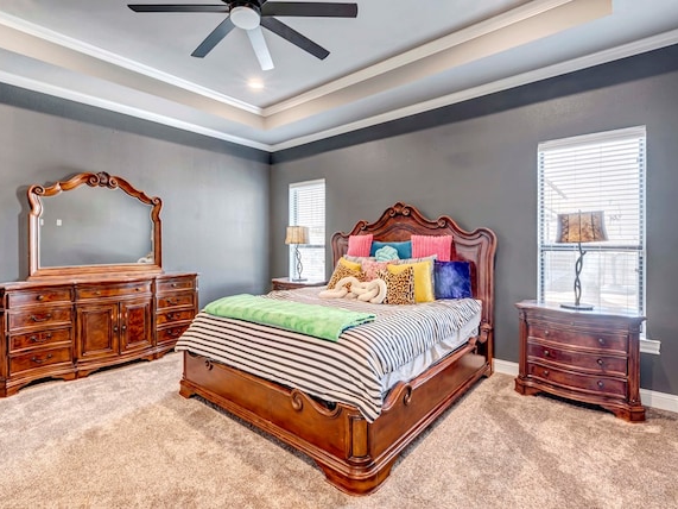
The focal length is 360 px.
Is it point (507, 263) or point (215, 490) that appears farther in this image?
point (507, 263)

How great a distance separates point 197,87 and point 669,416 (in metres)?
5.30

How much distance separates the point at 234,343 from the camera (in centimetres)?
255

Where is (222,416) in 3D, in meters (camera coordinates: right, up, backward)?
(-0.84, -1.18, -2.64)

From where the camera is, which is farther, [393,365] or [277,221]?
[277,221]

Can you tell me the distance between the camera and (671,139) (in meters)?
2.67

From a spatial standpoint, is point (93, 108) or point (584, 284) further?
point (93, 108)

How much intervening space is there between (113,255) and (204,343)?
7.00 ft

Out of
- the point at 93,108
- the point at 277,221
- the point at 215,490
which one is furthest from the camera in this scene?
the point at 277,221

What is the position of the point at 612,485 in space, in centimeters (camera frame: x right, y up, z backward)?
(142, -120, -183)

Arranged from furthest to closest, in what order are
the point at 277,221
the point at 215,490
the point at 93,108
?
the point at 277,221
the point at 93,108
the point at 215,490

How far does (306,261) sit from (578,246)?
139 inches

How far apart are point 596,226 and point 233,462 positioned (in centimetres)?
297

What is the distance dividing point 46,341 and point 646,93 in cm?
548

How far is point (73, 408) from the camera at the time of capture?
2.82 metres

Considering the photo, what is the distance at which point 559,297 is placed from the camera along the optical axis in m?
3.24

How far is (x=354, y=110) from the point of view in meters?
4.21

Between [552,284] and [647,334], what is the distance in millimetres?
767

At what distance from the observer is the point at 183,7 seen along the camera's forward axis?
91.5 inches

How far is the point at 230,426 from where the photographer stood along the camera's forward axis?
2.50 m

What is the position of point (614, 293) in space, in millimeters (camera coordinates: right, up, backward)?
(2288, -320, -2934)

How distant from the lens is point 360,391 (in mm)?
1840

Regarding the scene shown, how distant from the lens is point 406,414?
7.10 feet
